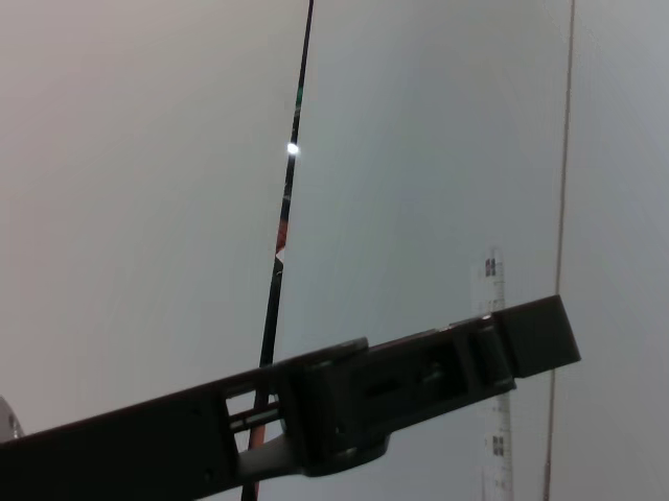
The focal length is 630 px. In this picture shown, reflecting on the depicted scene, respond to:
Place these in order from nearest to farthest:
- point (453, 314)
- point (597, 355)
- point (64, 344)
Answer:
1. point (597, 355)
2. point (453, 314)
3. point (64, 344)

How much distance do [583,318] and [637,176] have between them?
0.108 meters

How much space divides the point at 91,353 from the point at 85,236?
124 mm

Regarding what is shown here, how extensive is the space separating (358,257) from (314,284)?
0.284ft

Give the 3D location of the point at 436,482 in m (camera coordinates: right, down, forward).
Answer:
(0.082, 0.201, 0.556)

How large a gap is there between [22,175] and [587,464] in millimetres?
573

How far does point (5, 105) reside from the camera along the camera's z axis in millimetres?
631

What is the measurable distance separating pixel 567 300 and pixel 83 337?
1.587 feet

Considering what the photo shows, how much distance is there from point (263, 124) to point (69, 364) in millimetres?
367

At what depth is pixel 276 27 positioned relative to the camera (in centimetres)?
82.6

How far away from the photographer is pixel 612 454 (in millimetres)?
434

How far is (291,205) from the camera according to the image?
0.834 metres

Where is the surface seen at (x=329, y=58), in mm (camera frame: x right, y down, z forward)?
(-16, -247, 812)

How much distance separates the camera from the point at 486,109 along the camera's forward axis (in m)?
0.581

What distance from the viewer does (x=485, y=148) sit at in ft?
1.885

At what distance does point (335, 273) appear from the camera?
0.730 m

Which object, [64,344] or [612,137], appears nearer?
[612,137]

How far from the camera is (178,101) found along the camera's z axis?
0.743m

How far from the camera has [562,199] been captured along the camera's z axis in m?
0.501

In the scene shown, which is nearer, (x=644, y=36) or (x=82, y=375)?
(x=644, y=36)

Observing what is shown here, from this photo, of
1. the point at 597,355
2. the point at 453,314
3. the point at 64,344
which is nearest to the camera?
the point at 597,355

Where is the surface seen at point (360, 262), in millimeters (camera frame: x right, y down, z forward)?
(20, 11, 697)
